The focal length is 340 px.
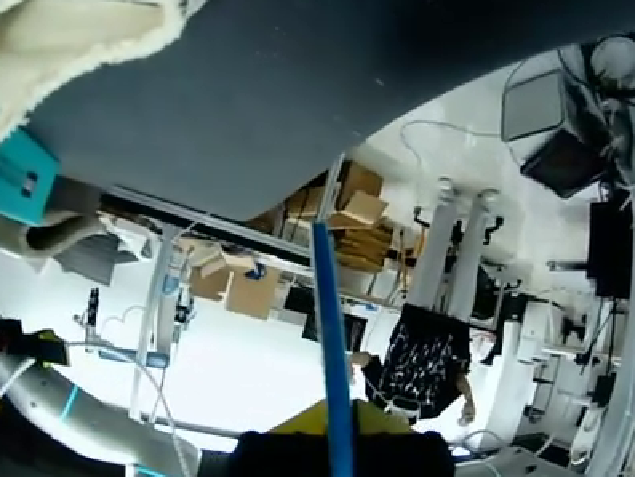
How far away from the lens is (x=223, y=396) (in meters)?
3.073

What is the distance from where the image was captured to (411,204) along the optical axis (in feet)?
7.793

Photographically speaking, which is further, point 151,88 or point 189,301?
point 189,301

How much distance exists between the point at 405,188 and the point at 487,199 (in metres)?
0.549

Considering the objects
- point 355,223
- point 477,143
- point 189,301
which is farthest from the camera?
point 189,301

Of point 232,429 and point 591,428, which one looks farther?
point 232,429

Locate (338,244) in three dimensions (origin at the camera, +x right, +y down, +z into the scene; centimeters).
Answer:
(18.3, 4.9, 296.0)

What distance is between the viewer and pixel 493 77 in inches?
34.30

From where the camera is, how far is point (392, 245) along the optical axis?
124.31 inches

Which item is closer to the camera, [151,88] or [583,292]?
[151,88]

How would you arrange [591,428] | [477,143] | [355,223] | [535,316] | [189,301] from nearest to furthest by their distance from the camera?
1. [591,428]
2. [477,143]
3. [355,223]
4. [189,301]
5. [535,316]

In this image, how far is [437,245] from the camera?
1.765m

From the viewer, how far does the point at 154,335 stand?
1.646 m

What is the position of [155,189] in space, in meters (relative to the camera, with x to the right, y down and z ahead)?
(-0.335, -0.107, 0.636)

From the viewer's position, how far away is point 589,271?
36.44 inches

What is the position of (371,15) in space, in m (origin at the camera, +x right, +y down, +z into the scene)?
(0.024, -0.108, 0.135)

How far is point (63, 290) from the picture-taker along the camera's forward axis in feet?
8.765

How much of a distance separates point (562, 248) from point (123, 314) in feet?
12.957

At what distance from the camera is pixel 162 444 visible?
40.6 cm

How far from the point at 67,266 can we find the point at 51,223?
1.361 metres

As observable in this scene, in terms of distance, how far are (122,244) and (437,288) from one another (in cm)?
268.1

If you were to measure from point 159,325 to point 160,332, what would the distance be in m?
0.037

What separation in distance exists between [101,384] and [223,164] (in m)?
3.461
